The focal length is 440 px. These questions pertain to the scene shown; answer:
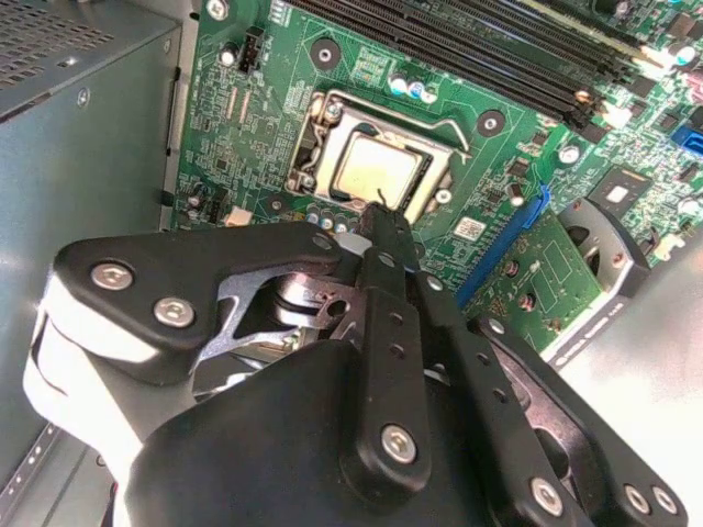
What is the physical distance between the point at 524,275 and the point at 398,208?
0.066 metres

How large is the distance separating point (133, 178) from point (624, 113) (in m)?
0.200

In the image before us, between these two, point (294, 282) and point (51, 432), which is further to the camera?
point (51, 432)

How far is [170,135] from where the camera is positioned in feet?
0.686

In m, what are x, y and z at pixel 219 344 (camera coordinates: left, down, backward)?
(0.030, 0.019, -0.098)

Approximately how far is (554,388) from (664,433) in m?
0.166

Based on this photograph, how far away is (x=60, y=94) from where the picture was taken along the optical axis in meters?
0.113

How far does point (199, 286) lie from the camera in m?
0.079

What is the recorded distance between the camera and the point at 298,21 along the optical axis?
0.169 metres

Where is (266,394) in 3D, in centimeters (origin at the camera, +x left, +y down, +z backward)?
(1.4, 2.2, -7.1)

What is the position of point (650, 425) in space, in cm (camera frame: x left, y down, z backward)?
(-15.6, 8.5, -22.3)

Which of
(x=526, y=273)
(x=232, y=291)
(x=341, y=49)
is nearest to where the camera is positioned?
(x=232, y=291)

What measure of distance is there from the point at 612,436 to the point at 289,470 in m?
0.075

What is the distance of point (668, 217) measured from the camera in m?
0.213

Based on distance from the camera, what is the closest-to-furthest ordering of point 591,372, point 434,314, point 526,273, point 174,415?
point 174,415
point 434,314
point 526,273
point 591,372

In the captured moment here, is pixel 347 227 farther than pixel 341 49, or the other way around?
pixel 347 227

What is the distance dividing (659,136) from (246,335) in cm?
19.5

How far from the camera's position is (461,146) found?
19.8 centimetres

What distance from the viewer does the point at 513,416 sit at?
0.080 metres

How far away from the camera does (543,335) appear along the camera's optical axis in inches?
6.84

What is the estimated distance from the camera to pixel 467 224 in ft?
0.734

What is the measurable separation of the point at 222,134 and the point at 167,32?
4.6cm
